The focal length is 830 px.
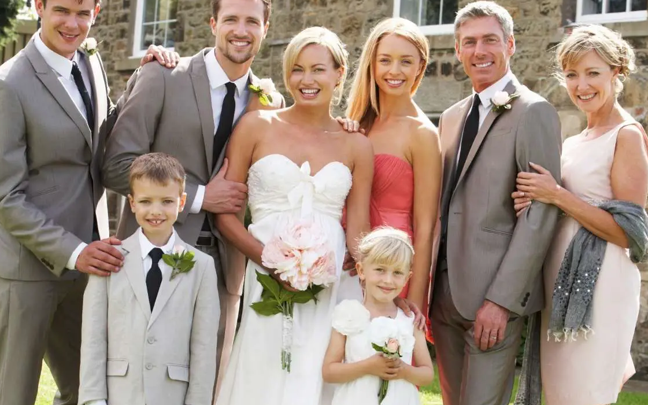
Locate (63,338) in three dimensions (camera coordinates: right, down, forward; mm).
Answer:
(-1413, 735, 4461)

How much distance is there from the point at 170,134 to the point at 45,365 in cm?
544

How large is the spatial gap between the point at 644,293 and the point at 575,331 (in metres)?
5.21

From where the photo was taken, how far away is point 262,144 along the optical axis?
4.31m

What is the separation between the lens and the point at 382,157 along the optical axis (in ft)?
14.4

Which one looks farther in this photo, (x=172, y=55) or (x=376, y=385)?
(x=172, y=55)

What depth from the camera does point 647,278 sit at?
349 inches

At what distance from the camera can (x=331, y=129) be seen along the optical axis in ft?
14.3

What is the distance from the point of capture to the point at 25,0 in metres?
16.3

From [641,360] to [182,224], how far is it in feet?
21.4

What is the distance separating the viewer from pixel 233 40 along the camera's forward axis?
4.57m

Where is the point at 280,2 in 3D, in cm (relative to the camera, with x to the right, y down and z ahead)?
(-60, -275, 1136)

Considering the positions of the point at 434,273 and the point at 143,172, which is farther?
the point at 434,273

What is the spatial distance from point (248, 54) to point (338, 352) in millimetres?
1746

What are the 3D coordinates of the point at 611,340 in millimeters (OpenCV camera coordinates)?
(1480, 709, 4246)

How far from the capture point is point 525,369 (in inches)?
179

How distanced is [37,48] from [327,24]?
7057mm

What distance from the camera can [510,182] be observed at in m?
4.26

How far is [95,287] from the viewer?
12.4 ft

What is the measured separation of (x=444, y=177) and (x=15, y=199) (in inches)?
88.4
